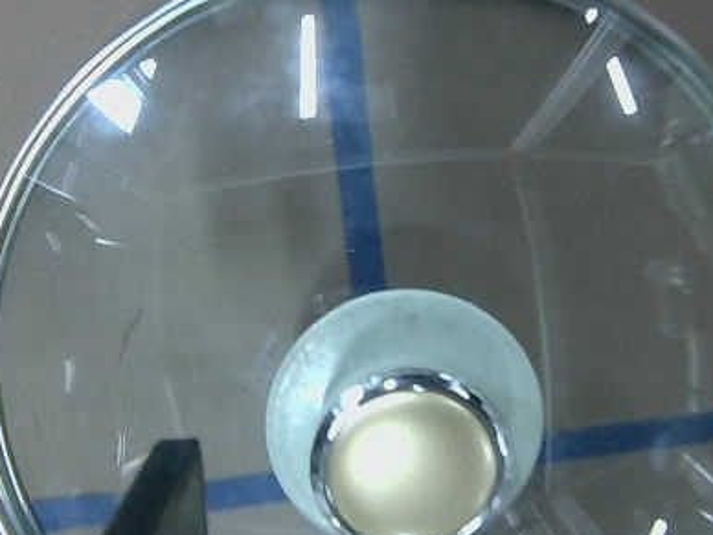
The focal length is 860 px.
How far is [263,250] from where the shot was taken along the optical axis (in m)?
0.242

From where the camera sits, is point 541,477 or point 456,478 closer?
point 456,478

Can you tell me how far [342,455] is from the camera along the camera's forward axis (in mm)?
182

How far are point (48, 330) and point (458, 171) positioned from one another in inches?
4.86

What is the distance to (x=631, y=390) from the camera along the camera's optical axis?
0.251 meters

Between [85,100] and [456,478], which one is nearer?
[456,478]

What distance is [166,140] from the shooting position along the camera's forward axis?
236 millimetres

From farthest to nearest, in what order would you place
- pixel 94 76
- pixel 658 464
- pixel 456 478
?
pixel 658 464, pixel 94 76, pixel 456 478

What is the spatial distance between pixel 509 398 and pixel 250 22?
11.9 centimetres

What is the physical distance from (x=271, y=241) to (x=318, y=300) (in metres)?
0.021

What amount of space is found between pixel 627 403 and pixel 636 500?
0.032 m

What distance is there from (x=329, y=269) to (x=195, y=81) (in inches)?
2.47

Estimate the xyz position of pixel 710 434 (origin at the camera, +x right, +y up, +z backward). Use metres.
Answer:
(0.106, -0.050, -0.254)

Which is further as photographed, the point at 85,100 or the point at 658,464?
the point at 658,464

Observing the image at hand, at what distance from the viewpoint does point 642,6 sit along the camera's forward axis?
228 millimetres

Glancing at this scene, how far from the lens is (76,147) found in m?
0.237

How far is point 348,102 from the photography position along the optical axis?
0.767 feet

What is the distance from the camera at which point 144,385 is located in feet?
0.823

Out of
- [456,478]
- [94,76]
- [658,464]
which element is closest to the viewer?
[456,478]

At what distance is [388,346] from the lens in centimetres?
19.7

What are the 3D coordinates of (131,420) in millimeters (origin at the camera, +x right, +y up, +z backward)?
(-65, -44, -253)

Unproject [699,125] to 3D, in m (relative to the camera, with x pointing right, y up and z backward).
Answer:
(0.096, 0.040, -0.235)

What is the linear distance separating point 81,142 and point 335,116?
69 mm
